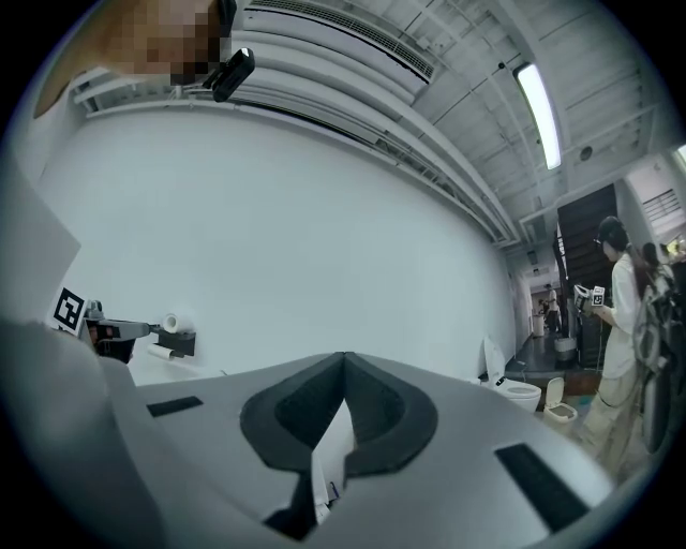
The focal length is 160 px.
Q: How far apart, point to point, are pixel (x=311, y=332) and pixel (x=394, y=328)? (Unit: centimeters)
A: about 49.9 cm
Q: how far is it pixel (x=385, y=204) to pixel (x=288, y=296)
(Unit: centimeters)
A: about 96.1 cm
Q: How far does the camera sit from pixel (x=236, y=212)? (Unit: centimeters)
A: about 67.3 cm
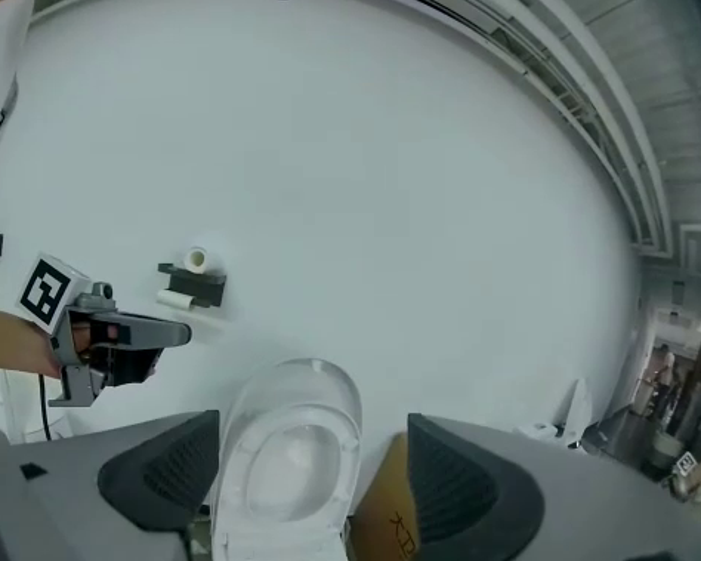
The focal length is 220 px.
Q: How far apart, point to point, are pixel (x=408, y=298) and pixel (x=164, y=301)? (Unit: centimeters)
A: about 74.2 cm
Q: how far is it pixel (x=129, y=199) to pixel (x=457, y=247)
(Unit: centimeters)
A: about 112.9 cm
Q: How far does the camera sit from pixel (x=287, y=228)? (Unit: centimeters)
A: about 63.4 cm
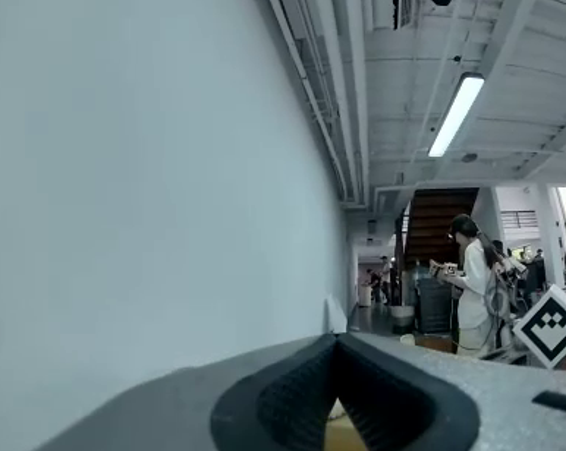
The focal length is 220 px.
Q: How far apart, point to point, are pixel (x=364, y=116) and pixel (x=314, y=41)? (Unit: centimeters)
A: about 78.6 cm
Q: how far is it pixel (x=317, y=176) to pixel (x=333, y=101)
(Unit: centimeters)
A: about 72.6 cm
Q: How far does the camera sit from pixel (x=315, y=318)? (Unit: centimeters)
A: about 183.7 cm
